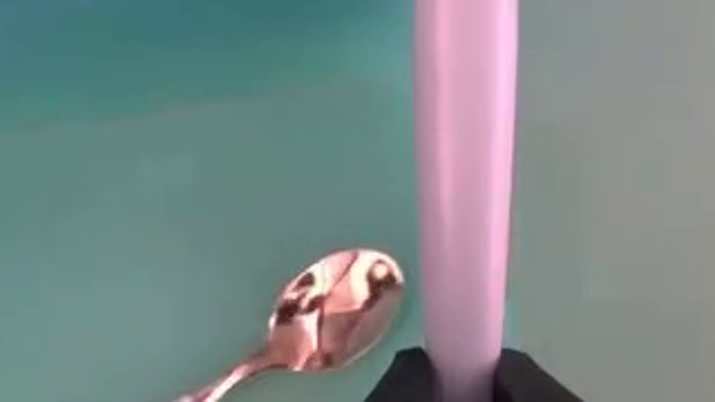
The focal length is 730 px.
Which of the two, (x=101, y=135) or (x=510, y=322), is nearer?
(x=510, y=322)

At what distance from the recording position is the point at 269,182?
0.229 m

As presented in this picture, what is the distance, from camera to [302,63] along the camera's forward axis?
0.238 m

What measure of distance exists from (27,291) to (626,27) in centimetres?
20.2

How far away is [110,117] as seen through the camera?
9.56 inches

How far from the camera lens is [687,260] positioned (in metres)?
0.205

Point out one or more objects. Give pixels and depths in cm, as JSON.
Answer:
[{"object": "pink-handled utensil", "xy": [465, 137], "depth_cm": 10.5}]

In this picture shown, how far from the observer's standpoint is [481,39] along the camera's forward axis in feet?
0.339

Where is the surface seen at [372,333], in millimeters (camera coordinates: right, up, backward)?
(4, -38, -208)

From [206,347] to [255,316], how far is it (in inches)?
0.67

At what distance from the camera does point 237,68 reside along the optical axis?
241mm

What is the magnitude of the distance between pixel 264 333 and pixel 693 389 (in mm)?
124

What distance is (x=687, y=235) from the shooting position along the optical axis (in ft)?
0.678

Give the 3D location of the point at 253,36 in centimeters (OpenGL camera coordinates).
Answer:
(-3.2, 5.1, -23.6)

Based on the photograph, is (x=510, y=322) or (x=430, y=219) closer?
(x=430, y=219)

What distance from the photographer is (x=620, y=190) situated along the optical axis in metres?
0.213

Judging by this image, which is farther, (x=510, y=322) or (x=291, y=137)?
(x=291, y=137)

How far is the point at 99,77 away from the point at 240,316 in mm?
91
